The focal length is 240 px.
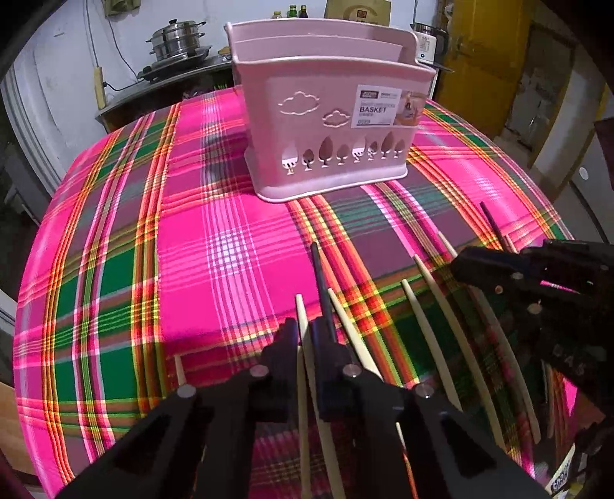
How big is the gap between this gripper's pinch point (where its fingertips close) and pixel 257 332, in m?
0.03

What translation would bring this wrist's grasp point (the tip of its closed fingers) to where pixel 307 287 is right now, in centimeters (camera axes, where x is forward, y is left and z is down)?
(0.9, -0.2, -2.0)

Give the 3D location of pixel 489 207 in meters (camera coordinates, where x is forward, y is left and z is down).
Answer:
(0.182, -0.190, -0.057)

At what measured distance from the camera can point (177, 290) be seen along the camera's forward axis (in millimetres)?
138

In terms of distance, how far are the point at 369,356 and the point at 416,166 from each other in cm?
19.3

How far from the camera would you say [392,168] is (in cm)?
19.1

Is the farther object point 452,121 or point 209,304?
point 452,121

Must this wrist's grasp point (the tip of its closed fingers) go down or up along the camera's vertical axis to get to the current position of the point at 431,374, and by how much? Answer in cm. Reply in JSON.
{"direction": "down", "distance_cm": 2.9}

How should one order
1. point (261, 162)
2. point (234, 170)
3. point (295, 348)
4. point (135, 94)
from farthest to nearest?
point (135, 94), point (234, 170), point (261, 162), point (295, 348)

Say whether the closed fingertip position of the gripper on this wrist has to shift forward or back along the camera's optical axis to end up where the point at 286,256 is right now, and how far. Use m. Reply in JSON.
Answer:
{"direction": "forward", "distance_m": 0.021}

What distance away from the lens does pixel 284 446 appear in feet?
0.31

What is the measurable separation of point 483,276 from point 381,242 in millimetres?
74

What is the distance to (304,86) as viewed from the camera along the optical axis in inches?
4.28

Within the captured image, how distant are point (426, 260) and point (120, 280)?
228mm

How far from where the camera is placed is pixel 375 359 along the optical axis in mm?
118

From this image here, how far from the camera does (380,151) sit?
6.78 inches

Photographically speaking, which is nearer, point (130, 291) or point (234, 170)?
point (130, 291)

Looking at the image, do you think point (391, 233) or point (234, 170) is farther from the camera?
point (234, 170)

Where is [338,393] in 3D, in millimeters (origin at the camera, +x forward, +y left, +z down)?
(72, -12, 45)

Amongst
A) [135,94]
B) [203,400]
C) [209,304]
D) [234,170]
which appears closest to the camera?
[203,400]

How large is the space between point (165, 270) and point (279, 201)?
0.10 m

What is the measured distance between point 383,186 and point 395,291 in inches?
3.92

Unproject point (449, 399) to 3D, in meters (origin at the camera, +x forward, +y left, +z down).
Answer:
(0.100, -0.085, 0.079)

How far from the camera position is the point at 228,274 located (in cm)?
14.4

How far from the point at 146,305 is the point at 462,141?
419 mm

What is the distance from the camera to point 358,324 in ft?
0.42

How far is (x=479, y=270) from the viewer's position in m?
0.11
